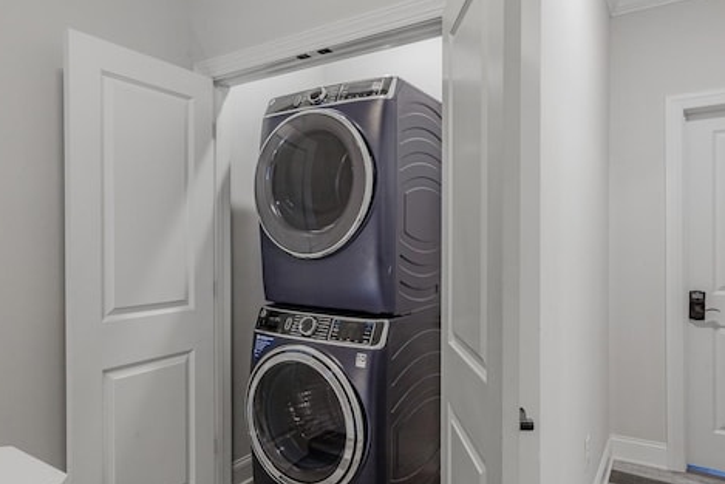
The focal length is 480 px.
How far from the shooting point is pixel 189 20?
2.22 metres

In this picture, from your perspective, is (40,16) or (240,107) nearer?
(40,16)

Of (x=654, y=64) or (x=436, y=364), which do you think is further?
(x=654, y=64)

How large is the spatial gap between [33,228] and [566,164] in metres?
1.82

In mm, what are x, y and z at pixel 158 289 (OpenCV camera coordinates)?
(-797, 188, 1892)

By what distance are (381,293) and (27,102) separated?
55.0 inches

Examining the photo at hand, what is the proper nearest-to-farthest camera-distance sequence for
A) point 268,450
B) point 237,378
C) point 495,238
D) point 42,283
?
point 495,238 → point 42,283 → point 268,450 → point 237,378

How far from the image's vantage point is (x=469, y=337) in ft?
3.77

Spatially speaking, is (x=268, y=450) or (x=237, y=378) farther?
(x=237, y=378)

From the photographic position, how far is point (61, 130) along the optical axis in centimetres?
175

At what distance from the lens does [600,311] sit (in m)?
2.33

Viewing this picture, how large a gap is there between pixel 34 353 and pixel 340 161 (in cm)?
130

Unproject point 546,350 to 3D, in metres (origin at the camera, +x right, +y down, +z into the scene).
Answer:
(0.51, 0.30, 1.30)

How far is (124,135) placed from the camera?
178 cm

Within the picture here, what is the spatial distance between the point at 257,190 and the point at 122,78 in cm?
64

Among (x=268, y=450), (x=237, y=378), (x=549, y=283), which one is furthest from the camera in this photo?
(x=237, y=378)

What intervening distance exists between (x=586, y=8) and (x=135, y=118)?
1.82 m

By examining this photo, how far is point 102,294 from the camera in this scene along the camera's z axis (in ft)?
5.63

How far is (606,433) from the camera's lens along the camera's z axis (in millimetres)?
2604

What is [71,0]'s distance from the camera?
1790 mm

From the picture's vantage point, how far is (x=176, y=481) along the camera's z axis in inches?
76.6

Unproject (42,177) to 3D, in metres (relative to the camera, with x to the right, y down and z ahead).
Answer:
(-1.12, -0.23, 1.71)

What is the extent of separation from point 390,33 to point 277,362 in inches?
52.4
